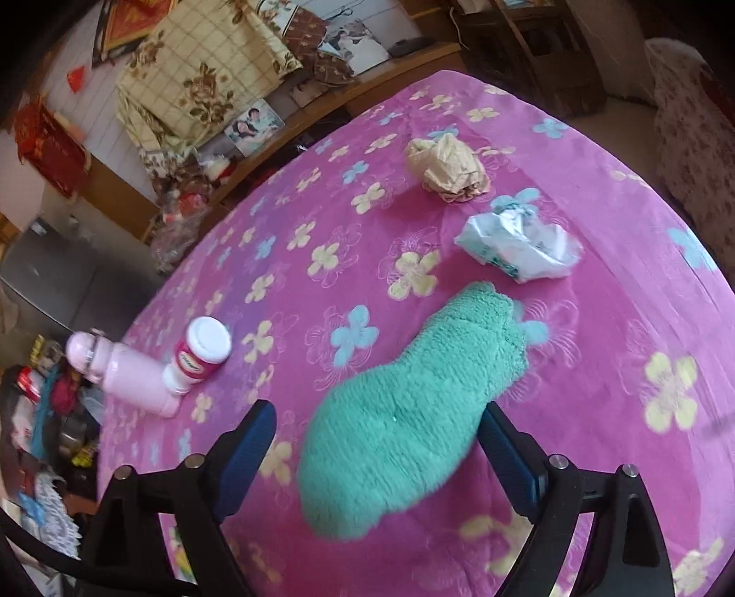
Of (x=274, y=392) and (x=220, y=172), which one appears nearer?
(x=274, y=392)

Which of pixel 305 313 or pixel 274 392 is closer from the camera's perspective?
pixel 274 392

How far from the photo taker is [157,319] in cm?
53.9

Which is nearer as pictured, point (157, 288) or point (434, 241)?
point (434, 241)

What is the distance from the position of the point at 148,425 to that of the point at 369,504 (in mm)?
455

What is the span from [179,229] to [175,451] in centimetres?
127.6

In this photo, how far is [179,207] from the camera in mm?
1087

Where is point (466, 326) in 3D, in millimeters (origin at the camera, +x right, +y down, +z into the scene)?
(43, 1, 123)

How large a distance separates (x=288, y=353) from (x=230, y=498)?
0.149 meters

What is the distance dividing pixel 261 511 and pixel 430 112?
0.451 metres

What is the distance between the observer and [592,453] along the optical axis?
0.272ft

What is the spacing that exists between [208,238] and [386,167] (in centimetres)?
48.1

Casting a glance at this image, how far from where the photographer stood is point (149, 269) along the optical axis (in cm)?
162.9

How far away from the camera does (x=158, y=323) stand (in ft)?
1.692

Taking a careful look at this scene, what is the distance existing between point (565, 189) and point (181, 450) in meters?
0.432

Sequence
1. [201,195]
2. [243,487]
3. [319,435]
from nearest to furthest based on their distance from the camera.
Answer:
[243,487] → [319,435] → [201,195]

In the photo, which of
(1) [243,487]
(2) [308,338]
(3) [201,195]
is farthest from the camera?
(3) [201,195]

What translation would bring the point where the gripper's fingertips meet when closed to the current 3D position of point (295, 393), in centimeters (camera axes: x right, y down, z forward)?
(-5.5, 1.2, 5.8)

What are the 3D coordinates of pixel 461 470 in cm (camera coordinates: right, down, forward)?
(4.1, 6.7, 11.2)

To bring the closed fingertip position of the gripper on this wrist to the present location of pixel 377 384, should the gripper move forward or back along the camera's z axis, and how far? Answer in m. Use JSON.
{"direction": "back", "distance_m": 0.018}

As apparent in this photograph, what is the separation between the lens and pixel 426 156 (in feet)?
0.561

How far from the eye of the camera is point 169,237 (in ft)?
3.639

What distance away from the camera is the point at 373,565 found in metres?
0.106

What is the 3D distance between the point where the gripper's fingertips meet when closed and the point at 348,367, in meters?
0.048

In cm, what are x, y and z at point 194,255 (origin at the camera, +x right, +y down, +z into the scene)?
(-42.0, -16.1, 55.7)

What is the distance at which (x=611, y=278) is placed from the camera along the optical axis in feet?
0.351

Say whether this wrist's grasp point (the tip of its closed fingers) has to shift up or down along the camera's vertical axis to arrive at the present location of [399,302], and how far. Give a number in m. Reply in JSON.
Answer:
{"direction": "up", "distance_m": 0.049}
